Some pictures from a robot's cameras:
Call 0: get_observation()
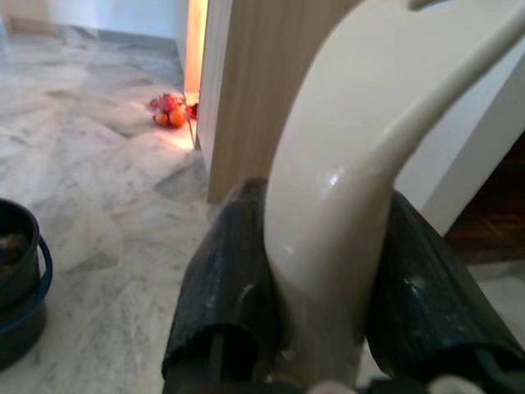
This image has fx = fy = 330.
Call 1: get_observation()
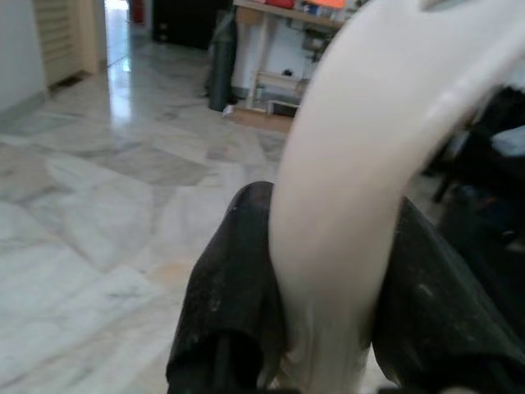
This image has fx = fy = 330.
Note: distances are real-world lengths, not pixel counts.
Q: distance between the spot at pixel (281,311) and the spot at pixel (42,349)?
984 millimeters

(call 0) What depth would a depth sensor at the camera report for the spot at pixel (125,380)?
725 millimeters

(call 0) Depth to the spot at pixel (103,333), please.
794 millimeters

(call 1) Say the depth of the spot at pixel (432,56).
70 millimeters

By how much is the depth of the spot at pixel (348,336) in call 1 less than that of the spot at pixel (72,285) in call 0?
798 millimeters

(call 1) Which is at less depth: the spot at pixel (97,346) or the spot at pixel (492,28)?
the spot at pixel (492,28)

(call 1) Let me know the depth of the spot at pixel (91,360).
801 millimeters

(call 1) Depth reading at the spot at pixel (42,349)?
805 millimeters

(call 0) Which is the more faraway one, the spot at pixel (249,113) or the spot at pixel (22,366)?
the spot at pixel (249,113)

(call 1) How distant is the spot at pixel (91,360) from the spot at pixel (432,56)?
964 millimeters

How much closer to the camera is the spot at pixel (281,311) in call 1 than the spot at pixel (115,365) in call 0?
684 millimeters

